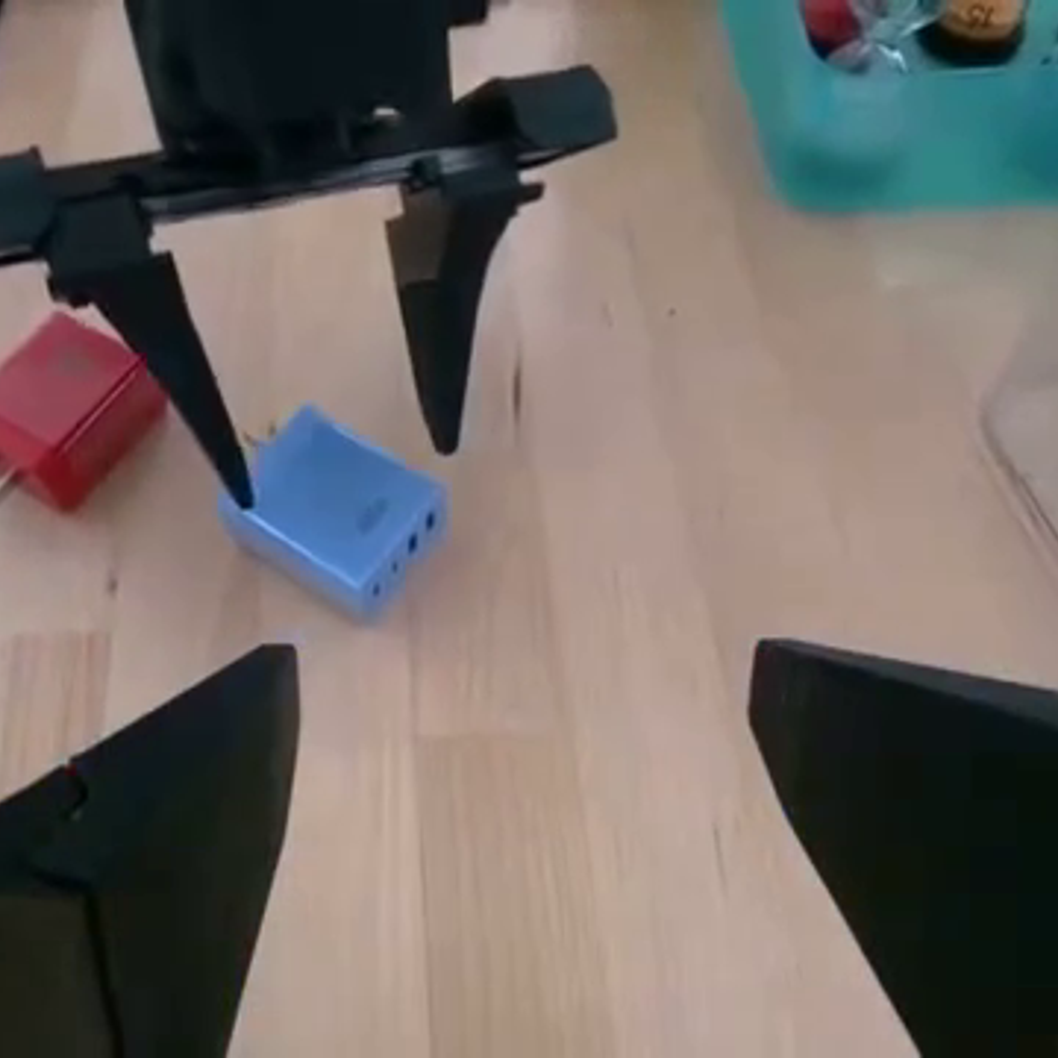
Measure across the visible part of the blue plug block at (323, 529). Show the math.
Physical span ≈ 4.7 cm
Endpoints: (293, 578), (375, 449)
Span in pixels = √((375 - 293)² + (578 - 449)²) = 153 px
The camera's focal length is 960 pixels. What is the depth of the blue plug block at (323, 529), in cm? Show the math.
Distance from the camera = focal length × physical span / span in pixels = 960 × 4.7 / 153 = 29.5 cm
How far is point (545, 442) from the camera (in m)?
0.34
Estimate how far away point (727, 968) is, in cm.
25.1
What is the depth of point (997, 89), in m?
0.34
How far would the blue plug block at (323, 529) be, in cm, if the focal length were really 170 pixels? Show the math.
Distance from the camera = focal length × physical span / span in pixels = 170 × 4.7 / 153 = 5.2 cm
